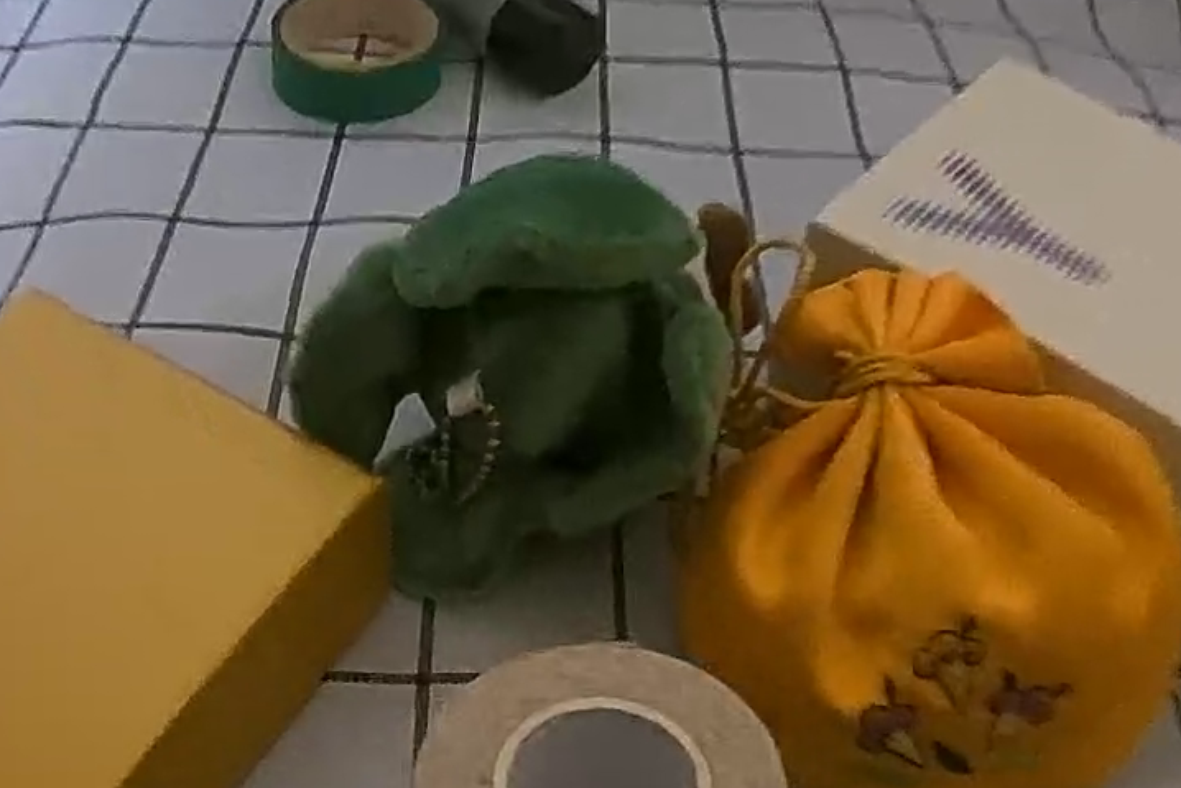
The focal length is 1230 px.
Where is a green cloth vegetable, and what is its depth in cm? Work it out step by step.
Location: (546, 318)
Edge pixels: (428, 215), (616, 520)
Size in pixels = √((616 − 428)² + (520 − 215)²) = 358 px
Real size ≈ 5.5 cm
Depth = focal length × real size ÷ size in pixels = 1230 × 5.5 ÷ 358 = 18.9 cm
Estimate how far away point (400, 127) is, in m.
0.299
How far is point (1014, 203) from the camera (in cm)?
21.5
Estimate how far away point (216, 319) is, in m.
0.247
